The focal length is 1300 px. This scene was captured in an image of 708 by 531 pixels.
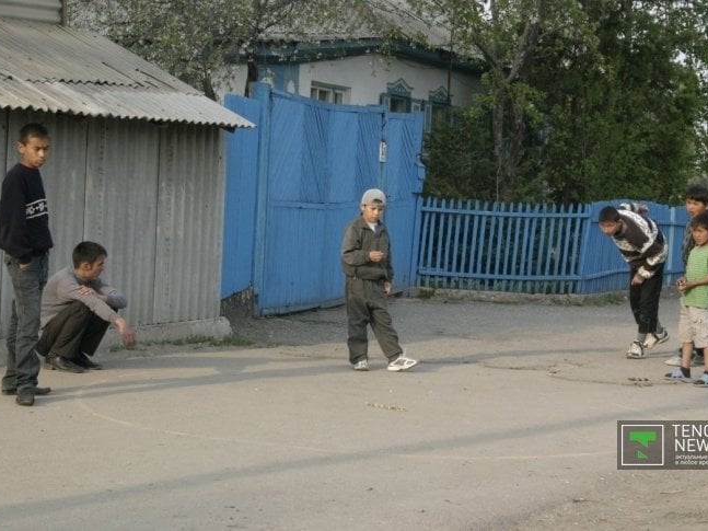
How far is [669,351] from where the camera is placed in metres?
13.4

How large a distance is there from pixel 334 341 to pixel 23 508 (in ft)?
24.4

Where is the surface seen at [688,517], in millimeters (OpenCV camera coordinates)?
(1736, 1305, 6747)

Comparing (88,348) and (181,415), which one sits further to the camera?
(88,348)

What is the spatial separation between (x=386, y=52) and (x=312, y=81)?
130cm

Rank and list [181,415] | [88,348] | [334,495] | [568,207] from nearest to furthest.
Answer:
[334,495], [181,415], [88,348], [568,207]

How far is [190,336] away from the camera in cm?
1251

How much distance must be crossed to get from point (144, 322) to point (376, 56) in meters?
11.1

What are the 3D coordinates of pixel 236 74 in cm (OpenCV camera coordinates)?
(-184, -300, 2042)

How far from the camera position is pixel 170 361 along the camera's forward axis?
441 inches

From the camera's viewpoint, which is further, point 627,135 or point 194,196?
point 627,135

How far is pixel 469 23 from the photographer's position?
20451 millimetres

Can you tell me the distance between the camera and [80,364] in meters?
10.5

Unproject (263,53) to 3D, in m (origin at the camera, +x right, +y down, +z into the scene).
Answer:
(-1.39, -3.24, 19.82)

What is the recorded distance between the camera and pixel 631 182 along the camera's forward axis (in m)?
23.5

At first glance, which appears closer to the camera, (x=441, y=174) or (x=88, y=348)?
(x=88, y=348)

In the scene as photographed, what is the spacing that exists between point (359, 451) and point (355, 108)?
914cm

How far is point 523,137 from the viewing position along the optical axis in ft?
77.4

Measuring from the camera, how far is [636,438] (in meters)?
8.47

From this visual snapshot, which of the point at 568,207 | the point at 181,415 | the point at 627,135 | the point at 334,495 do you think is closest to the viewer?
the point at 334,495

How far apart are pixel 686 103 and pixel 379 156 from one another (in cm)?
889

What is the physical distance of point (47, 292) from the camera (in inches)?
403

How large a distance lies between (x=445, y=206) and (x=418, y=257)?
0.86 metres
